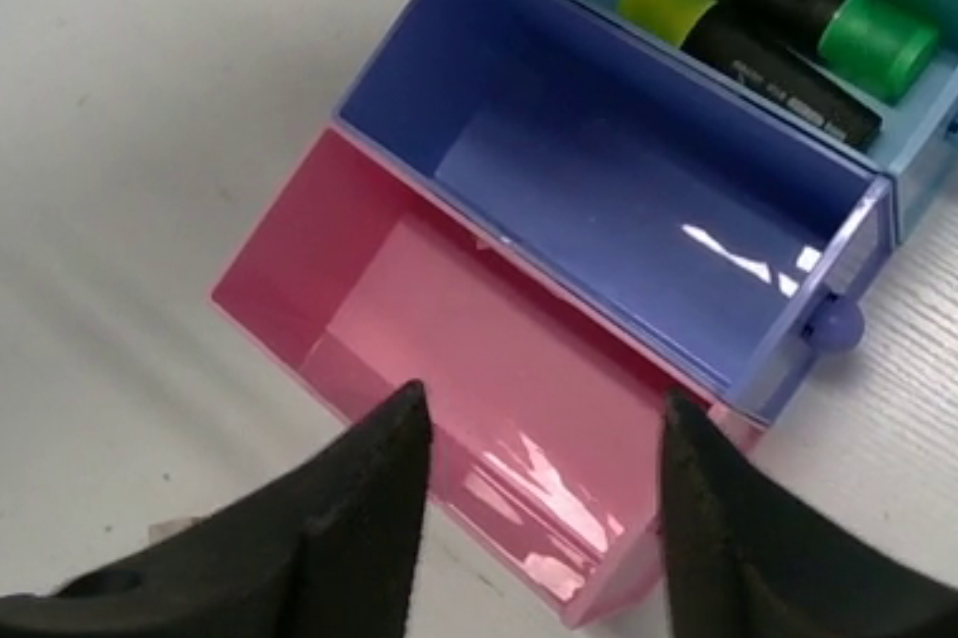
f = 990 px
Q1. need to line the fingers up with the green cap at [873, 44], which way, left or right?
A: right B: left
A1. A

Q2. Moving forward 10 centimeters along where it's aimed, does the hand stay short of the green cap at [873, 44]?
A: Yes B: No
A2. A

